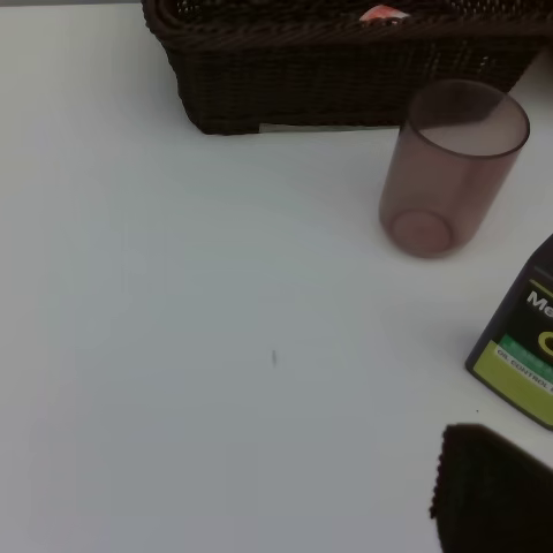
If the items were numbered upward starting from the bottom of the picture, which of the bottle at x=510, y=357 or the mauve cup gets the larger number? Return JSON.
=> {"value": "the mauve cup"}
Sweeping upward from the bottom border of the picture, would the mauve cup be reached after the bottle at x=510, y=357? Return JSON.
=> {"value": "yes"}
